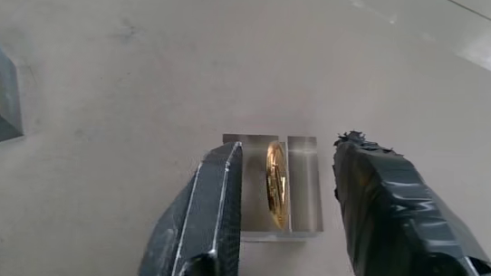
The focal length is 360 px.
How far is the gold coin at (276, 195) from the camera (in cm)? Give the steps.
Actual span: about 3.0 cm
Edges: (275, 141), (278, 226)
Span in the image = sqrt((278 - 275)^2 + (226 - 141)^2) = 85 px
Depth = focal length * actual span / span in the image = 360 * 3.0 / 85 = 12.7 cm
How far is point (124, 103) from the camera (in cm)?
13.5
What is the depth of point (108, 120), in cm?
13.1
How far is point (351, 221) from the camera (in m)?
0.08
